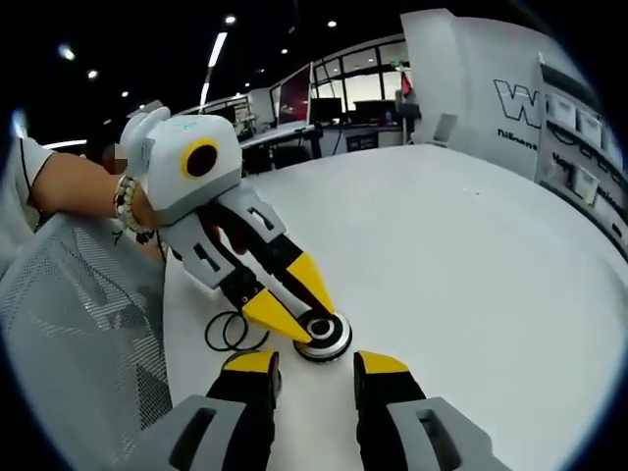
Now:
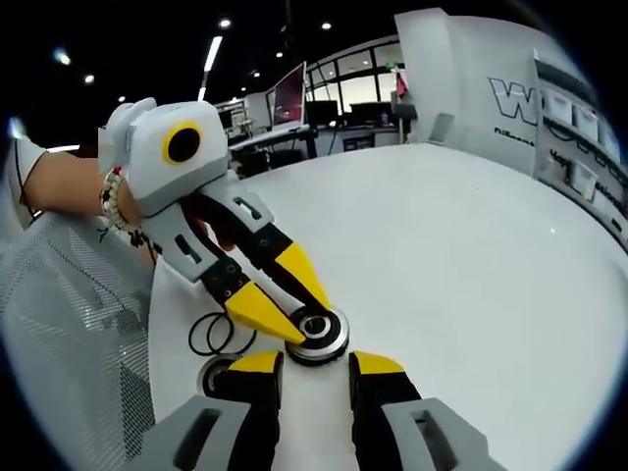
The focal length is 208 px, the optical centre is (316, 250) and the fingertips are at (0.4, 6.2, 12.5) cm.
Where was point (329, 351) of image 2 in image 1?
[332, 350]
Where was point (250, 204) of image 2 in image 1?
[263, 214]
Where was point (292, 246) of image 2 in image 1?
[302, 256]
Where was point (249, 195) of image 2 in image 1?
[262, 205]
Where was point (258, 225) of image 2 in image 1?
[271, 235]
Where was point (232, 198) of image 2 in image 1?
[246, 208]
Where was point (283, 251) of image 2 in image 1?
[293, 261]
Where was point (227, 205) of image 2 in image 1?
[241, 215]
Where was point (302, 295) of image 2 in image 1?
[310, 300]
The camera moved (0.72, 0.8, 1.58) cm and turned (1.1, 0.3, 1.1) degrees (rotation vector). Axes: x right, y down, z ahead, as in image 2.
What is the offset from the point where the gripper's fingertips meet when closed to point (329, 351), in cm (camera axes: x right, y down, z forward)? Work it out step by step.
In image 1: (332, 350)
Lens distortion: small
Without the rotation = (332, 350) rotated by (-1.1, -0.3, -1.1) degrees = (333, 355)
Shift in x = 333 - 329 = 4 px, too small to triangulate
Estimated depth ≈ 11.1 cm
Right of the camera ≈ 0.7 cm
Down from the camera ≈ 5.9 cm
Offset = (right, down, depth) - fingertips = (0.7, 5.9, 11.1) - (0.4, 6.2, 12.5) = (0.3, -0.3, -1.4) cm
Between the fingers? yes
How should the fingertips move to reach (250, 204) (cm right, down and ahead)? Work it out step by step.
In image 1: (263, 214)
Lens distortion: too large to triangulate
Estimated depth ≈ 14.0 cm
Right of the camera ≈ -4.7 cm
Down from the camera ≈ -3.3 cm
Offset = (right, down, depth) - fingertips = (-4.7, -3.3, 14.0) - (0.4, 6.2, 12.5) = (-5.1, -9.5, 1.5) cm
Between the fingers? no
